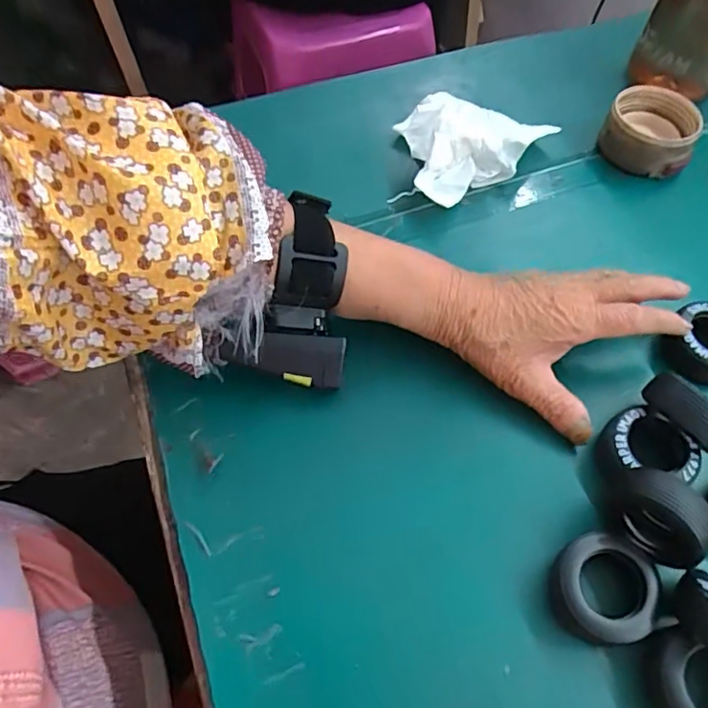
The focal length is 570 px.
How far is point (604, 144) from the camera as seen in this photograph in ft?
1.41

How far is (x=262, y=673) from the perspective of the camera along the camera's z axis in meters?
0.26

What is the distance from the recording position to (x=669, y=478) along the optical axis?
0.27 metres

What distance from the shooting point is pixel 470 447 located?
326 millimetres

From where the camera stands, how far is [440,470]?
1.041 ft

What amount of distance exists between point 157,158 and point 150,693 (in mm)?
289

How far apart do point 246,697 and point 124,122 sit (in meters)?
0.25

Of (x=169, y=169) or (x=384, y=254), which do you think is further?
(x=384, y=254)

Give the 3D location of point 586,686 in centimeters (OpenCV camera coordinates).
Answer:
(11.0, 15.6, 26.7)

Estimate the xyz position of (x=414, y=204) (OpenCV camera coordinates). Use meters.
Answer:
(0.044, -0.108, 0.408)

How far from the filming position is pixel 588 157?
43.6cm

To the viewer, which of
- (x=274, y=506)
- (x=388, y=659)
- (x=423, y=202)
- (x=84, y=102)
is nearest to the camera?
(x=84, y=102)

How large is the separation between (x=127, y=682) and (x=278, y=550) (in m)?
0.12

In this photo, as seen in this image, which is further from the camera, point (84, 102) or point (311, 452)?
point (311, 452)

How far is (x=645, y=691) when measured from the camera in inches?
10.40

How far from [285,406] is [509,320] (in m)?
0.14

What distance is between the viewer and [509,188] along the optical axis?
0.43m

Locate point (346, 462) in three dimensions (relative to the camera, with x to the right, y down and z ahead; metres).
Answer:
(-0.004, 0.060, 0.317)

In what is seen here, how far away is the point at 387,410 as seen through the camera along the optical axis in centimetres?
32.8

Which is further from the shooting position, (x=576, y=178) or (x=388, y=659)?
(x=576, y=178)

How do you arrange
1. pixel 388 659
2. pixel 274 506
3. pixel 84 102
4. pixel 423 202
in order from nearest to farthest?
pixel 84 102 < pixel 388 659 < pixel 274 506 < pixel 423 202

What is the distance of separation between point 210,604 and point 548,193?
0.35 meters

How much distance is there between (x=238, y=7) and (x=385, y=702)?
92.5cm
